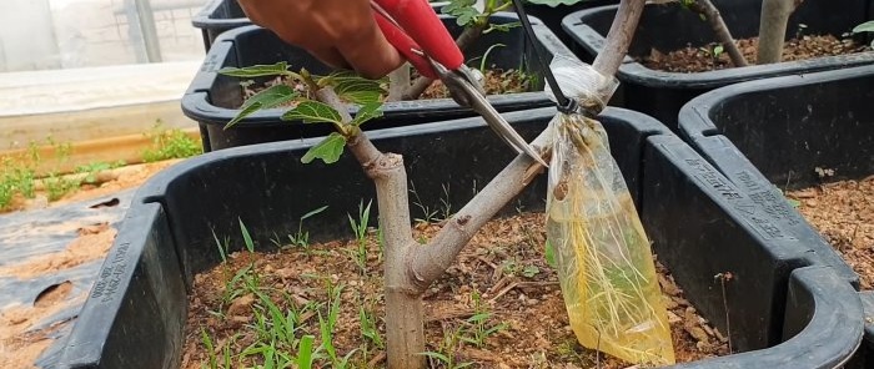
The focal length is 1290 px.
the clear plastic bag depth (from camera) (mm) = 1033
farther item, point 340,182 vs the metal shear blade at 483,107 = point 340,182
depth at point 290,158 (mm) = 1226
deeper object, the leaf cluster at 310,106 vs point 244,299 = point 244,299
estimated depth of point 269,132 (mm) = 1350
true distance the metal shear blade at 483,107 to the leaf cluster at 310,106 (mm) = 127
